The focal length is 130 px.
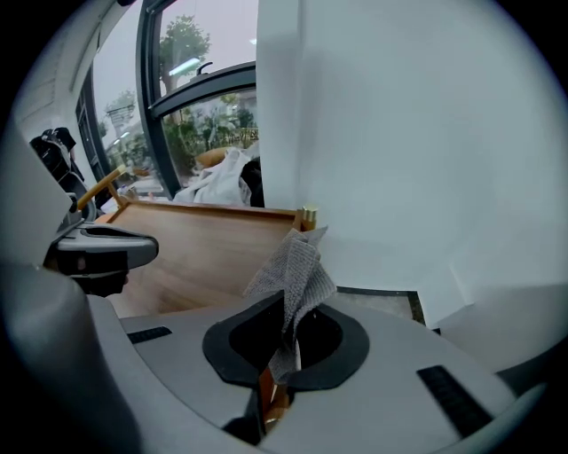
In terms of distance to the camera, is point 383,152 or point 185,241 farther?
point 383,152

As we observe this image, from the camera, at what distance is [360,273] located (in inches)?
22.95

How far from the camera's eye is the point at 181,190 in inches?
34.31

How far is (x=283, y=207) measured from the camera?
17.07 inches

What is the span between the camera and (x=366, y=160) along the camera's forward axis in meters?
0.299

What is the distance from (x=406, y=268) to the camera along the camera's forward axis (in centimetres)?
50.8

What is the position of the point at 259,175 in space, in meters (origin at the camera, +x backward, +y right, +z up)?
(-0.569, -0.134, 0.225)

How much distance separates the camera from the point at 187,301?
5.19 inches

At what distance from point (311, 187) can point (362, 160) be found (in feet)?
0.519

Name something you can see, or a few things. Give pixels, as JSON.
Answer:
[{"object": "cloth", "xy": [298, 270]}]

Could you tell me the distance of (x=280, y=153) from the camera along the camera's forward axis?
12.90 inches

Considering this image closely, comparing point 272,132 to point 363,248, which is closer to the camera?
point 272,132

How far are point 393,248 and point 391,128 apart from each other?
17.02 inches

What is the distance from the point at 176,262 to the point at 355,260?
1.951 ft

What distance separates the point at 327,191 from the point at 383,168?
169 millimetres

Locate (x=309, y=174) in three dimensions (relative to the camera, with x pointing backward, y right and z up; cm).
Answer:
(-35.4, 5.4, 14.1)

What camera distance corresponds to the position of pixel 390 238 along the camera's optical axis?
43.1 centimetres

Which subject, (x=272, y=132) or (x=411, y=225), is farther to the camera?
(x=411, y=225)
